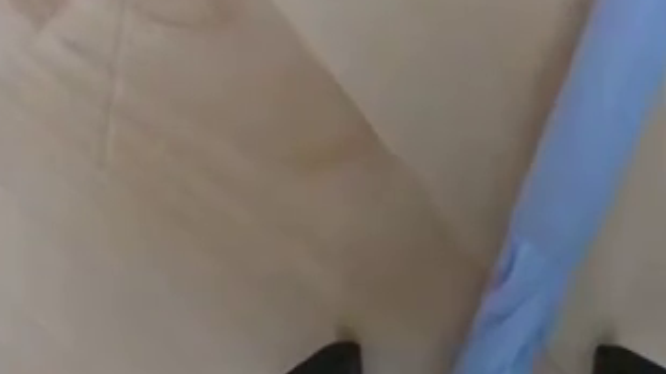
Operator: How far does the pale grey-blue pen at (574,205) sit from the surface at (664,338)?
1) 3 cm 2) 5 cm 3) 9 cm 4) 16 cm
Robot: 1
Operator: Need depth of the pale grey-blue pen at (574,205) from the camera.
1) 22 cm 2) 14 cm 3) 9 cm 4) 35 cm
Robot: 3
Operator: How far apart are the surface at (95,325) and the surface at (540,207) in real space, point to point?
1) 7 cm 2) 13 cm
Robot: 1
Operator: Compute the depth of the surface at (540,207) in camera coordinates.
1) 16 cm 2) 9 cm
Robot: 2
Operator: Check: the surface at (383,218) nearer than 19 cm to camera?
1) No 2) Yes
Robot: 2
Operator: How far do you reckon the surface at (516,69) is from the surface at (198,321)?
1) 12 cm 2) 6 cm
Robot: 2
